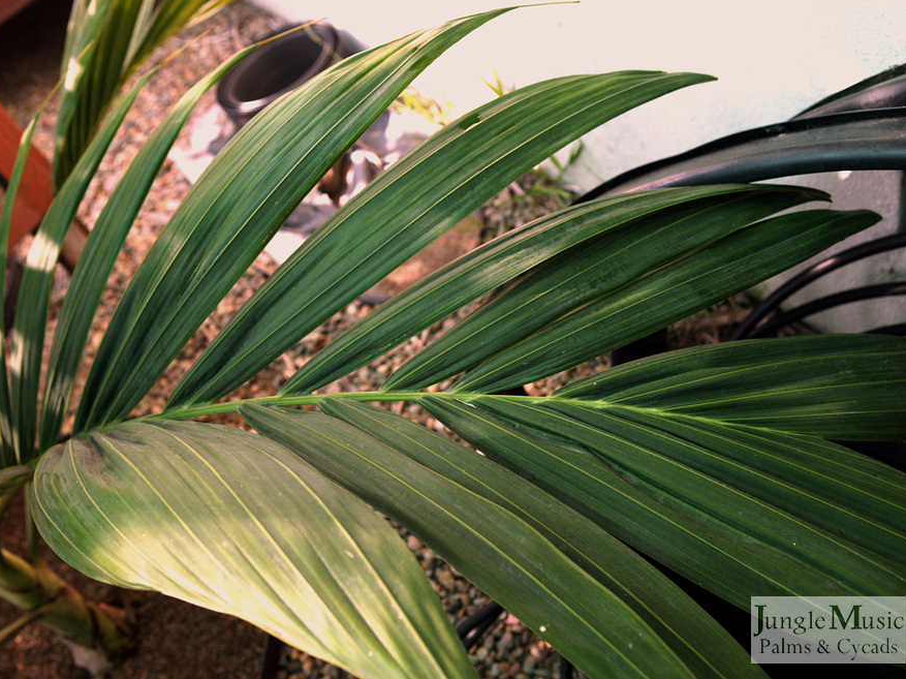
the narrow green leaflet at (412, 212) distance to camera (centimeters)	49.3
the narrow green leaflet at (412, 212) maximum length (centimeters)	36.0
